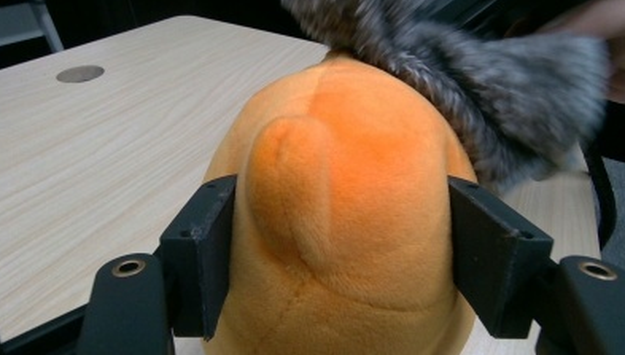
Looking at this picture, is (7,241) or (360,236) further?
(7,241)

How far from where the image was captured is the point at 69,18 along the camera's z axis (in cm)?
162.5

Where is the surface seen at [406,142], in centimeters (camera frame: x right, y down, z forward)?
(2.3, -0.8, 8.3)

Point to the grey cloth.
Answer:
[479,74]

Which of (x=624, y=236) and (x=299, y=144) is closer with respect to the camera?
(x=299, y=144)

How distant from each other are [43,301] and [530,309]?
0.732ft

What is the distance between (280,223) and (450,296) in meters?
0.047

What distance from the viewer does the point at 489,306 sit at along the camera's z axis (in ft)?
0.247

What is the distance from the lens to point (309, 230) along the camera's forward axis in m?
0.077

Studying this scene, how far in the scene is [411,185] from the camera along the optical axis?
81 millimetres

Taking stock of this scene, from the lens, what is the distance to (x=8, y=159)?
0.887ft

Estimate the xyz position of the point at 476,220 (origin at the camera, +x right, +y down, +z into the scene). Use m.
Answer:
(0.038, 0.010, 0.079)

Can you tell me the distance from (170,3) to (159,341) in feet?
4.816

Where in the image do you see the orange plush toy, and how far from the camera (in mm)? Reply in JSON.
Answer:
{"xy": [344, 225], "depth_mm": 78}

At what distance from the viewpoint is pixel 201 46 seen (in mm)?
471

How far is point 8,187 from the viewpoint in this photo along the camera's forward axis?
247 millimetres

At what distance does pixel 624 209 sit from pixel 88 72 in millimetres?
1576

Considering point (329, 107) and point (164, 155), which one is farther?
point (164, 155)

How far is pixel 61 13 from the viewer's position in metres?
1.600
